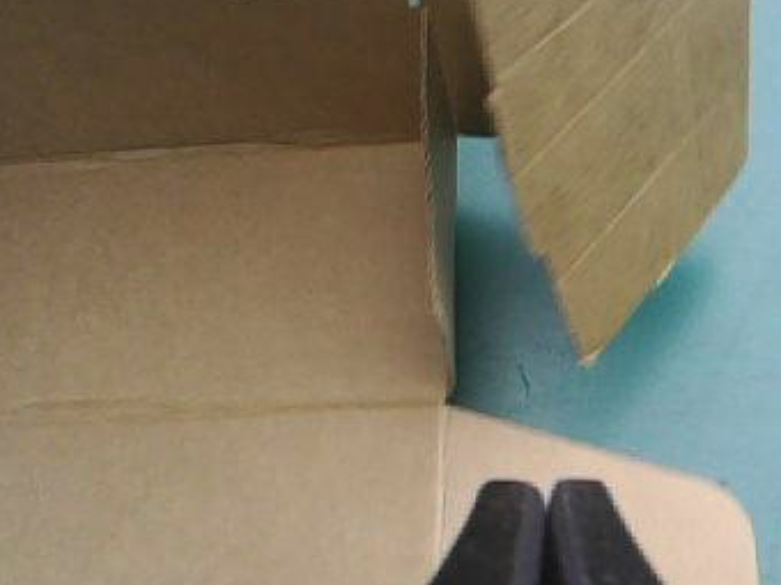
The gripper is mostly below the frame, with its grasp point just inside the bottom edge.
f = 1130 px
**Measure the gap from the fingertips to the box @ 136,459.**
I'd put it at 29.9 cm.

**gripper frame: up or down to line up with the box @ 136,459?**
Move the gripper down.

